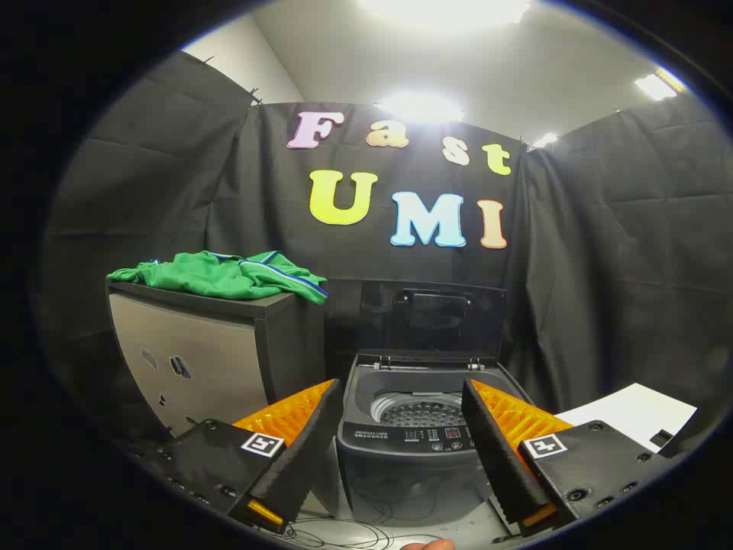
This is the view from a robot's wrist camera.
Between the spot at <406, 309> and the spot at <297, 341>, the lens is nearest to the spot at <297, 341>.
Between the spot at <205, 305> and the spot at <515, 305>, the lens is nearest to the spot at <205, 305>.
Between the spot at <376, 202> and the spot at <347, 451>, the lens is nearest to the spot at <347, 451>.
The spot at <359, 273> sits 110.9 cm from the camera.
